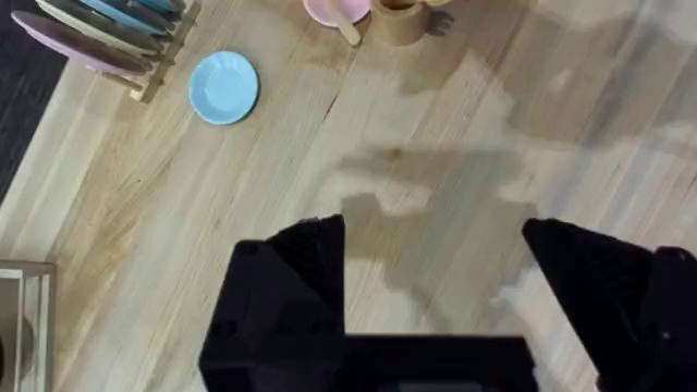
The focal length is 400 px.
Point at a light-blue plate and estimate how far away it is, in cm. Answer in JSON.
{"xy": [223, 82], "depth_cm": 43.1}
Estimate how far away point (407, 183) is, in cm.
40.1
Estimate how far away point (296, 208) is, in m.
0.42
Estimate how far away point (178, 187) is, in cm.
44.2
